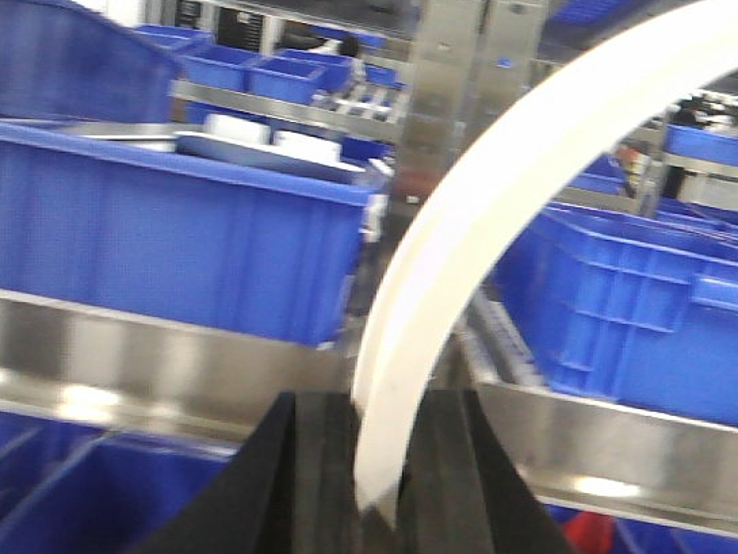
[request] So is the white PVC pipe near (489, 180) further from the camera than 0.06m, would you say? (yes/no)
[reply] yes
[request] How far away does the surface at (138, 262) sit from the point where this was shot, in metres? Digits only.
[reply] 0.607
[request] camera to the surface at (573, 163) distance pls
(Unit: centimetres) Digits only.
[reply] 8.6
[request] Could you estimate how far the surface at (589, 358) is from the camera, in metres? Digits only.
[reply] 0.641
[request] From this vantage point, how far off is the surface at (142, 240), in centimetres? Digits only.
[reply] 60.2
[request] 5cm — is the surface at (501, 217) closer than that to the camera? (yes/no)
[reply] no
